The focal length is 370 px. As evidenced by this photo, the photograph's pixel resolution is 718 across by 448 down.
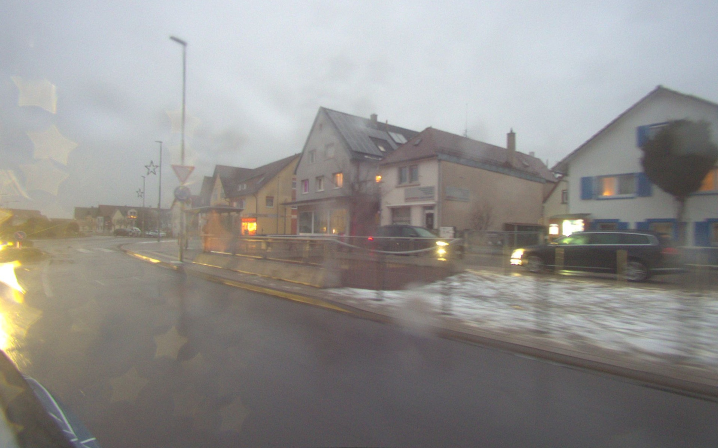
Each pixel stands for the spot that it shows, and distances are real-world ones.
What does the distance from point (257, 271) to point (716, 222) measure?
18.7 meters

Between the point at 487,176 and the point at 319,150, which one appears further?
the point at 319,150

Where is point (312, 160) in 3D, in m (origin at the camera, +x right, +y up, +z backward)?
(-4.15, 6.12, -37.86)

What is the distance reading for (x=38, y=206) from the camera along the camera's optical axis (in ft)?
58.7

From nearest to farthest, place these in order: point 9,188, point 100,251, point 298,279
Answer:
point 298,279
point 9,188
point 100,251

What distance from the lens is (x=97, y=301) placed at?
752 cm

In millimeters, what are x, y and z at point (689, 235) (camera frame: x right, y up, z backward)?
(14494, -515, -16072)

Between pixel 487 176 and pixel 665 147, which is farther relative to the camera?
pixel 487 176

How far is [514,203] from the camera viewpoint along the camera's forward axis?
1220 inches

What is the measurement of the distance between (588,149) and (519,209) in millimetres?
12711

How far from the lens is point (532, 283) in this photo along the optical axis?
9570 millimetres

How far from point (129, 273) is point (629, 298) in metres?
13.9

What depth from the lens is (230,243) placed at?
1209 cm

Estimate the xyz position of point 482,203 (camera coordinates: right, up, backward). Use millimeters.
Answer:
(9680, 1411, -27864)

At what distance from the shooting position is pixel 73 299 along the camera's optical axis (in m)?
7.75

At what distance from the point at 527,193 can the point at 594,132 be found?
1434cm

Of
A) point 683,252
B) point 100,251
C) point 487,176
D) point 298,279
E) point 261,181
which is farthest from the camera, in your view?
point 261,181

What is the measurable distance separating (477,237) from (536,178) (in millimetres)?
10849

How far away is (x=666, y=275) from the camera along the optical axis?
10.1 meters

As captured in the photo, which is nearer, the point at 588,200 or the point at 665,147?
the point at 665,147

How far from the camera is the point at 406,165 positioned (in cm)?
2727

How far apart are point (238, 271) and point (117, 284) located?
9.94 ft

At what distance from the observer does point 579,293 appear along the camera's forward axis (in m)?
8.32
